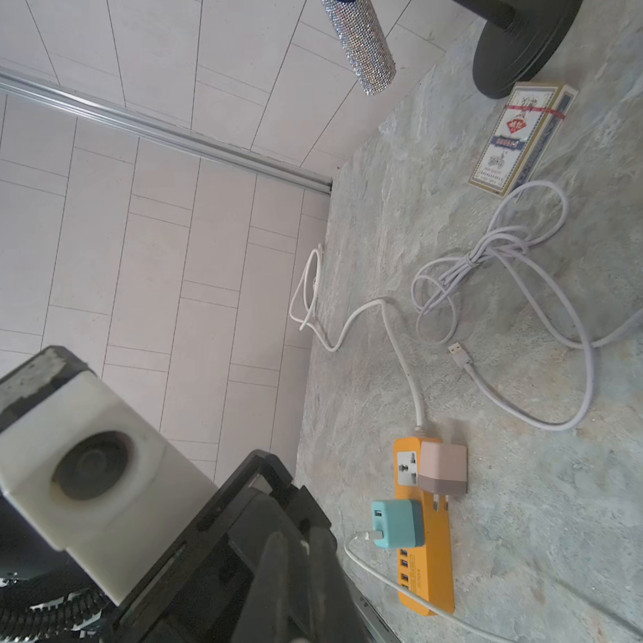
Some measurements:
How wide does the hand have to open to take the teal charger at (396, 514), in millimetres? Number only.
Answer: 51
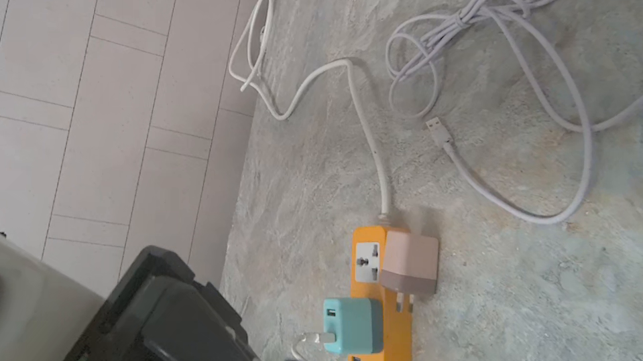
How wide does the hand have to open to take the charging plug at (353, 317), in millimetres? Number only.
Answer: 50
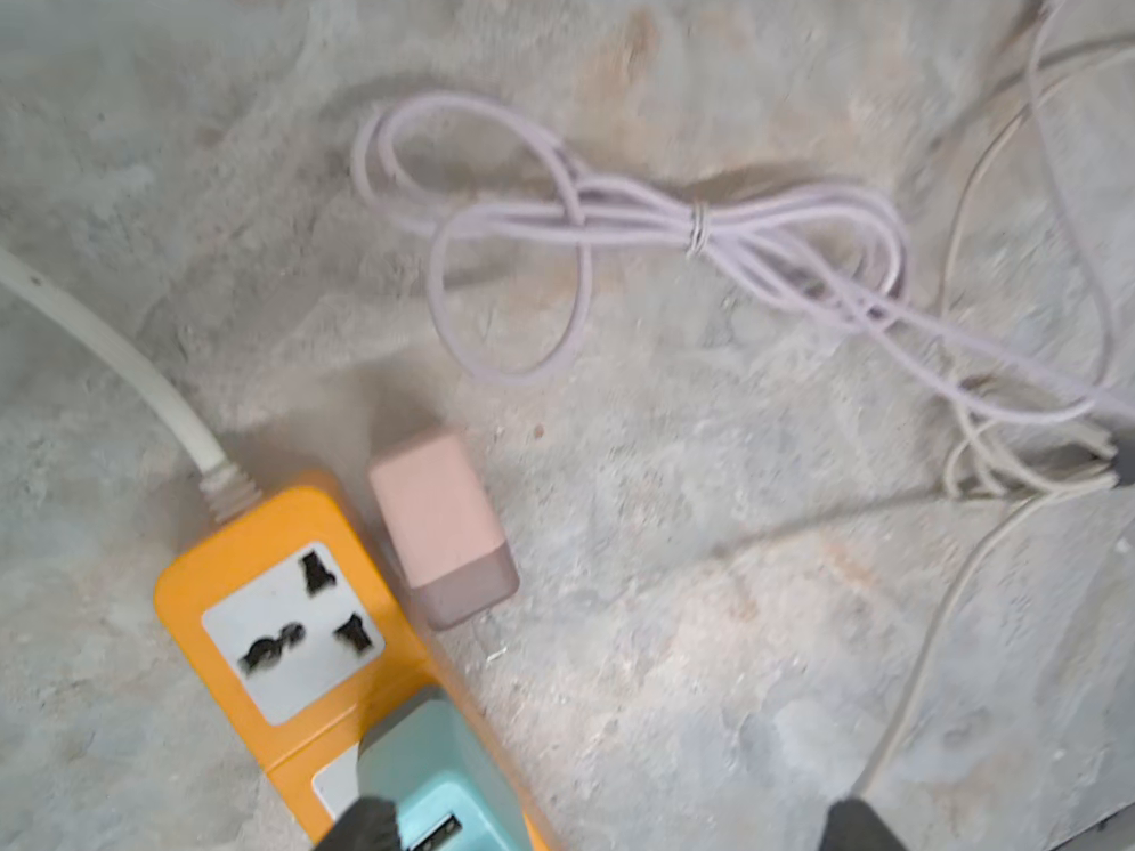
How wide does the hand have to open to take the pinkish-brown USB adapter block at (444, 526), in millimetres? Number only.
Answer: 26
